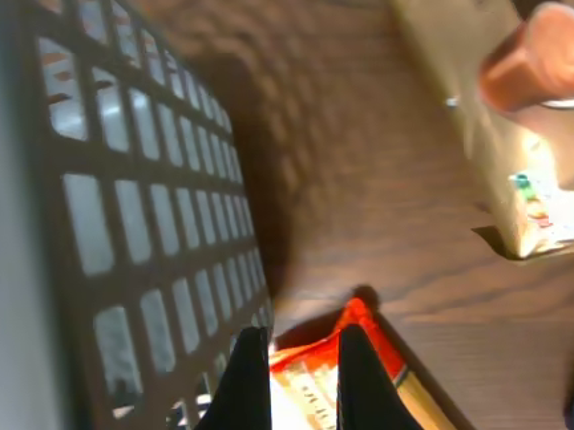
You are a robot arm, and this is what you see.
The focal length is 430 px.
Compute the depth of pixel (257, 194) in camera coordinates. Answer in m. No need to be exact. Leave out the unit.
0.35
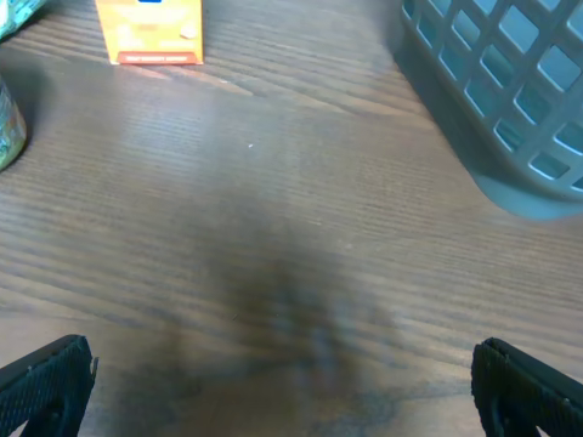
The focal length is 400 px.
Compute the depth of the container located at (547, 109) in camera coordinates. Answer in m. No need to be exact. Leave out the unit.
0.20
